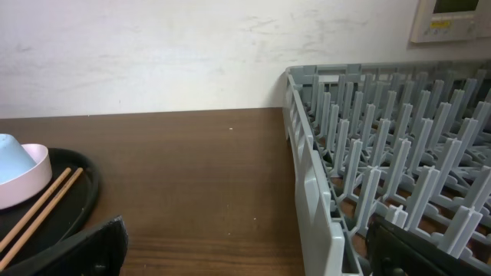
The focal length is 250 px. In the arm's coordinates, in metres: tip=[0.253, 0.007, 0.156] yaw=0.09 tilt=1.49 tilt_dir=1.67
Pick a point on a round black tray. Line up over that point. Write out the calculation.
Round black tray: pixel (65, 219)
Where the gripper would land: below the image
Error right in the image ≈ -0.250 m
Error up in the image ≈ 0.163 m
Image right, in the arm's axes = (cos(yaw), sin(yaw)) = (cos(0.09), sin(0.09)) = (0.996, 0.090)
Image up, in the arm's axes = (-sin(yaw), cos(yaw)) = (-0.090, 0.996)
Move = error right * image right + error up * image up = -0.250 * (0.996, 0.090) + 0.163 * (-0.090, 0.996) = (-0.264, 0.140) m
Target = tip + move = (0.253, 0.007) + (-0.264, 0.140) = (-0.011, 0.147) m
Length of the move = sqrt((-0.264)^2 + 0.140^2) = 0.299 m
Lined up before moving (within 0.02 m)? 0.299 >= 0.02, so no
